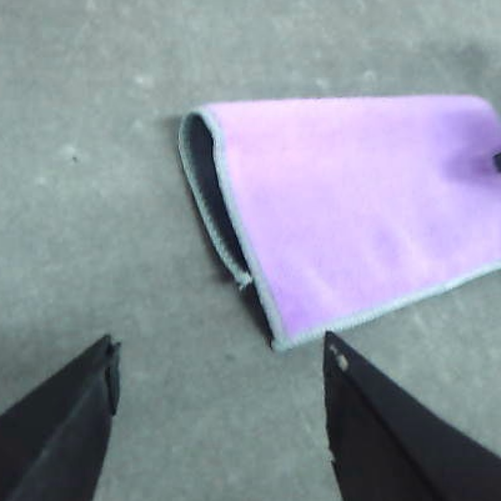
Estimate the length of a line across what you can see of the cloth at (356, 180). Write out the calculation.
Real size ≈ 13.2 cm
Endpoints: (326, 99), (403, 305)
Size in the image = √((403 - 326)² + (305 - 99)²) = 220 px
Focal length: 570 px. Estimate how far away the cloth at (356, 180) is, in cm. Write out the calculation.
Depth = focal length × real size / size in the image = 570 × 13.2 / 220 = 34.2 cm
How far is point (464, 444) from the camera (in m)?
0.08
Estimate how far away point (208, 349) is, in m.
0.27
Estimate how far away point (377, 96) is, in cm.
40.5
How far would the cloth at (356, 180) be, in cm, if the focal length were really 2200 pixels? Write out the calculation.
Depth = focal length × real size / size in the image = 2200 × 13.2 / 220 = 132.0 cm
